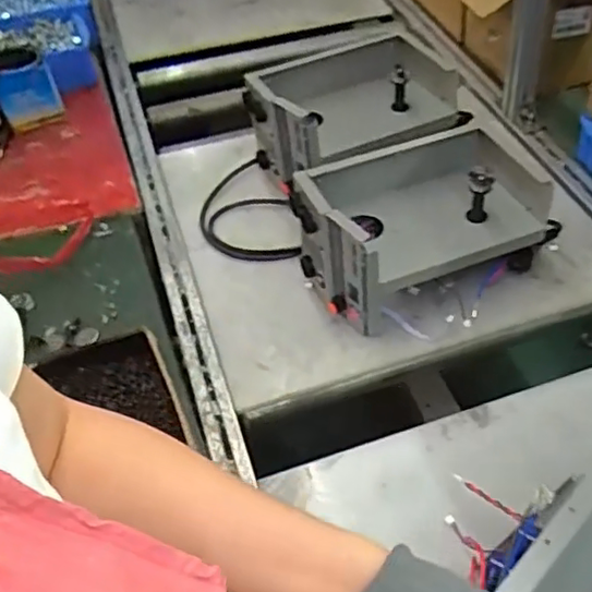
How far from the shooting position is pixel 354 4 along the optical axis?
1555 mm

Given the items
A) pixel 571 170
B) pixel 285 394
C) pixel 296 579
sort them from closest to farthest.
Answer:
pixel 296 579 < pixel 285 394 < pixel 571 170

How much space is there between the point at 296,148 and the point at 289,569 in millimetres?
736

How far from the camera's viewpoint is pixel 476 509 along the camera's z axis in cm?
64.6

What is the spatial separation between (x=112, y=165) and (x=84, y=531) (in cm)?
102.4

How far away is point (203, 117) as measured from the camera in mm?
1320

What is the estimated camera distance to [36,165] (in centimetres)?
117.9

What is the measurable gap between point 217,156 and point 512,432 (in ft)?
2.345

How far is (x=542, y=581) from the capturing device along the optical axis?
44.0 cm

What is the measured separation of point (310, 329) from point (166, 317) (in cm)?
20.3

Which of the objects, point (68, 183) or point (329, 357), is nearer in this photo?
point (329, 357)

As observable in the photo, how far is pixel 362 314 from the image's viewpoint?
840mm

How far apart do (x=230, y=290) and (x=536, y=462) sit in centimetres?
48.1

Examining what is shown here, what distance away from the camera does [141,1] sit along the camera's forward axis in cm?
164.1

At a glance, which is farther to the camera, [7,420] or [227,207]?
[227,207]

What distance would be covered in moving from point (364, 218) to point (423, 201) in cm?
8.7

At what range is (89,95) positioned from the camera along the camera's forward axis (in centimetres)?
133.7

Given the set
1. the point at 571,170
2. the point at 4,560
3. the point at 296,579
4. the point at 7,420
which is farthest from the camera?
the point at 571,170

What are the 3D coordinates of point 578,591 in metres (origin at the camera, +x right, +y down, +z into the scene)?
(0.231, 0.241, 0.493)

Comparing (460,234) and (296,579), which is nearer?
(296,579)

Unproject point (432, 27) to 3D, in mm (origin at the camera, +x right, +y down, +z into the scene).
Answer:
(298, -564, 1471)

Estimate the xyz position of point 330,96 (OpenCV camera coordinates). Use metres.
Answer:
(0.062, -0.315, 1.119)

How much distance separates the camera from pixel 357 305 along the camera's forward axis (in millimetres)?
835
